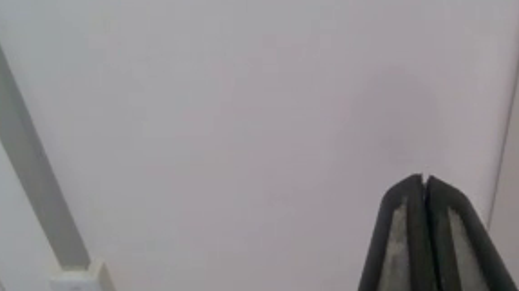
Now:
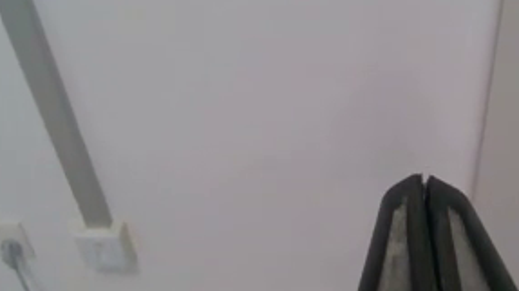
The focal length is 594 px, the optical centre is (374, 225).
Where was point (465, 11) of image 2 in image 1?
[483, 42]
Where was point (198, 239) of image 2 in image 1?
[183, 280]
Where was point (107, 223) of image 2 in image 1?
[85, 264]
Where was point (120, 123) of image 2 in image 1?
[95, 160]
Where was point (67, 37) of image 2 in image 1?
[33, 67]
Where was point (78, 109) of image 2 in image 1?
[48, 144]
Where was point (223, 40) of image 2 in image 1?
[208, 72]
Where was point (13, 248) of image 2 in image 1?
out of view
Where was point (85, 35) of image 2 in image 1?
[53, 65]
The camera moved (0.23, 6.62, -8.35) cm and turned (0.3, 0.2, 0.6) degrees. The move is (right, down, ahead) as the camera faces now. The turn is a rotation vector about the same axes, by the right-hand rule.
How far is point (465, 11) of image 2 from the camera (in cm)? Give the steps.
In image 1: (483, 42)
Lens distortion: small
Corrected for the turn = (483, 42) rotated by (-0.3, -0.2, -0.6) degrees = (479, 44)
Shift in y = 44 - 11 = 33 px
Pixels from centre = 44 - 225 = -181 px
Depth = (focal length · move down - pixels from centre · move ahead) / shift = (594 · 6.62 - (-181) · (-8.35)) / 33 = (3932.28 - 1511.35) / 33 = 2420.93 / 33 = 73.4 cm
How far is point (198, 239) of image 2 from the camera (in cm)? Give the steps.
In image 1: (183, 280)
Lens distortion: small
Corrected for the turn = (183, 280) rotated by (-0.3, -0.2, -0.6) degrees = (181, 285)
Shift in y = 285 - 239 = 46 px
Pixels from centre = 285 - 225 = 60 px
Depth = (focal length · move down - pixels from centre · move ahead) / shift = (594 · 6.62 - 60 · (-8.35)) / 46 = (3932.28 - (-501)) / 46 = 4433.28 / 46 = 96.4 cm
